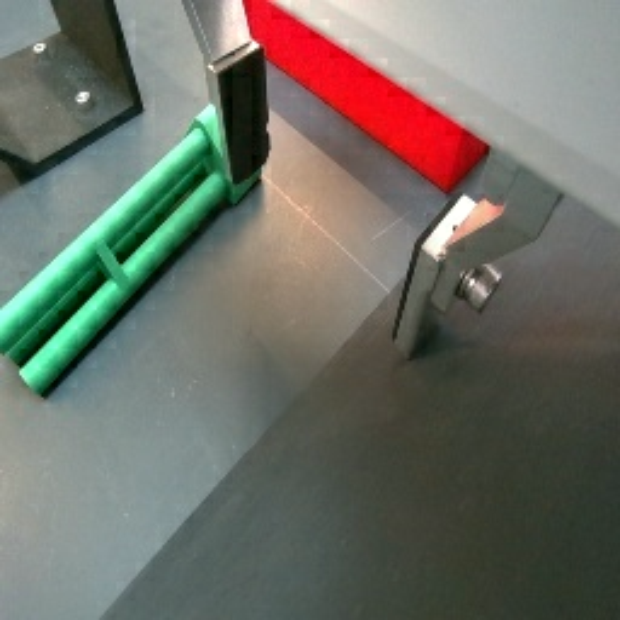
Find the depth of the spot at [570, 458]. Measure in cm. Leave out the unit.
6.6

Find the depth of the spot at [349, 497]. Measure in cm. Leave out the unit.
9.3

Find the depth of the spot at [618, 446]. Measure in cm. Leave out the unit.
6.2

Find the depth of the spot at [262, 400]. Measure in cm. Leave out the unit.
17.0

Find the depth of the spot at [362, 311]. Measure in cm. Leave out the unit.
19.2

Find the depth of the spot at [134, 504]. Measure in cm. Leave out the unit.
15.0

